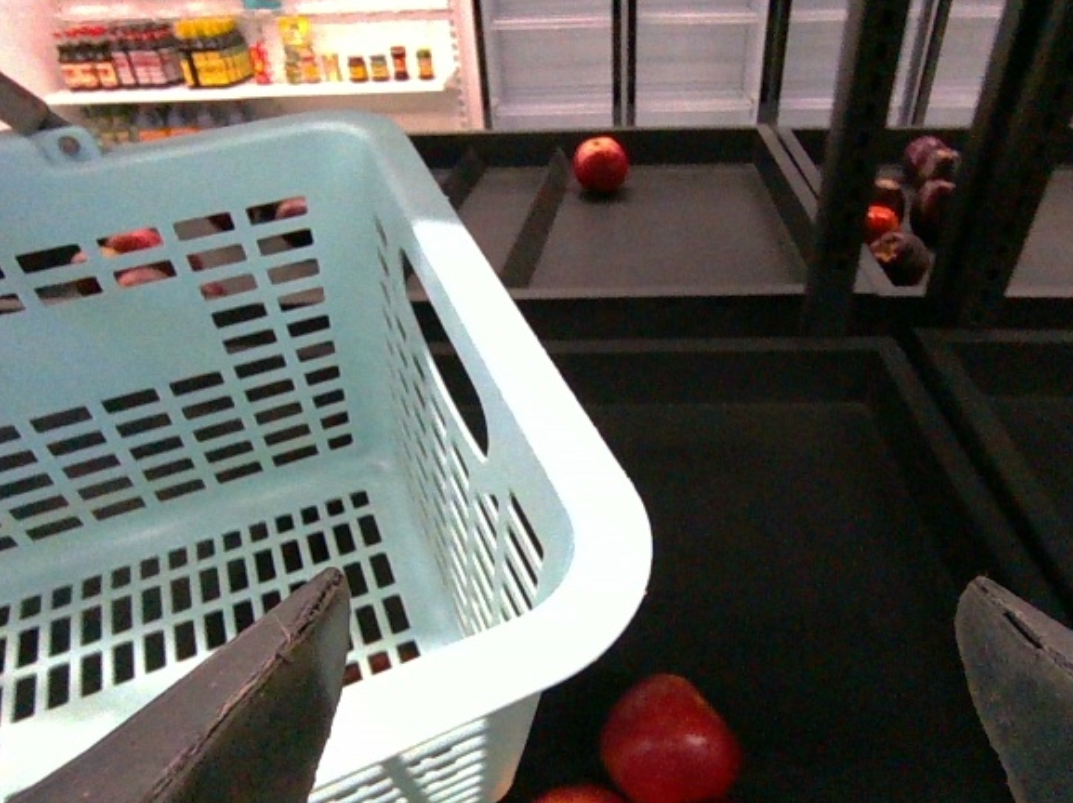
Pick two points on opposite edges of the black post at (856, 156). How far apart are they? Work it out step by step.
Actual size ≈ 4.8 cm
Edges: (827, 150), (876, 160)
Size in the image = √((876 - 827)² + (160 - 150)²) = 50 px
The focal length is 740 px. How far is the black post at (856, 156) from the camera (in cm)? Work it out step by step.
Distance from the camera = focal length · actual size / size in the image = 740 · 4.8 / 50 = 71.0 cm
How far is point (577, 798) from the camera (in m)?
0.372
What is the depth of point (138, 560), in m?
0.387
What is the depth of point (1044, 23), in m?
0.622
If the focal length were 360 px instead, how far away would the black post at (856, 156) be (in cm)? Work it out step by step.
Distance from the camera = focal length · actual size / size in the image = 360 · 4.8 / 50 = 34.6 cm
